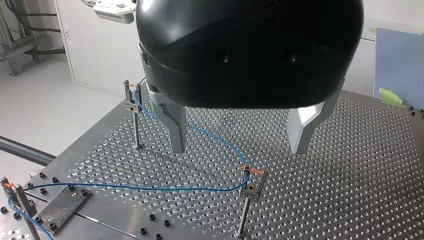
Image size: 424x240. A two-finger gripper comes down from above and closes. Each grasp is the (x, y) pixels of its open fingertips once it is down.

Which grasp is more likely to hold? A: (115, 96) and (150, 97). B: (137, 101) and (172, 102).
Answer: A

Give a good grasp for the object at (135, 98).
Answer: [[116, 90], [151, 100]]

